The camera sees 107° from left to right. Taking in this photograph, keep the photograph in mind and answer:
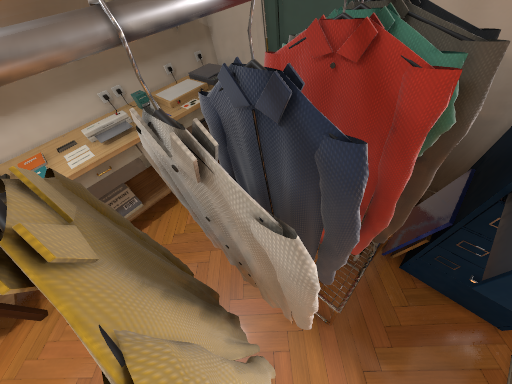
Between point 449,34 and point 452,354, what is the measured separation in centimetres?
153.9

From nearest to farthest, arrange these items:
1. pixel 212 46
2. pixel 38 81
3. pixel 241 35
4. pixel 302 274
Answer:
pixel 302 274 → pixel 38 81 → pixel 241 35 → pixel 212 46

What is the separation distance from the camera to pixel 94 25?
136 millimetres

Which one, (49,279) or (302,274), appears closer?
(49,279)

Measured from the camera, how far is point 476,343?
1045 millimetres

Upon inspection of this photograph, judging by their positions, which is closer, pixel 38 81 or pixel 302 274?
pixel 302 274

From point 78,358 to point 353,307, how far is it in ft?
6.21

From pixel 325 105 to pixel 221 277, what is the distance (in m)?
1.42

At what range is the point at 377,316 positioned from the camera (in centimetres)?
118.5

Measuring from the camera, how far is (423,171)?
0.56 m

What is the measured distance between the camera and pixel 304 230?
475 mm

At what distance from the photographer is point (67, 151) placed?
138.2 cm

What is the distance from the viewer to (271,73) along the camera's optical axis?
0.25 metres

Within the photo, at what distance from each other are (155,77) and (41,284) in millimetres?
2289

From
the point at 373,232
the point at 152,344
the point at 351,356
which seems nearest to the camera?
the point at 152,344

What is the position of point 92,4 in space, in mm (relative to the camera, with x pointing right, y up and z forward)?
(-125, 143, 143)

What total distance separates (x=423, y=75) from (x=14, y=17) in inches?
86.71

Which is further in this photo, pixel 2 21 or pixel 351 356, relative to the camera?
pixel 2 21

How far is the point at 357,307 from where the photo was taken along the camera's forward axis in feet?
4.03

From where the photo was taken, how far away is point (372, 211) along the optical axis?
0.61 meters

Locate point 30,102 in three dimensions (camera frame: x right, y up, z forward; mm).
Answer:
(-1663, 660, 1386)

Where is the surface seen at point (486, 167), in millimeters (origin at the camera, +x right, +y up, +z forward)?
(1166, 124, 951)

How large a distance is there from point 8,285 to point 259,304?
55.97 inches
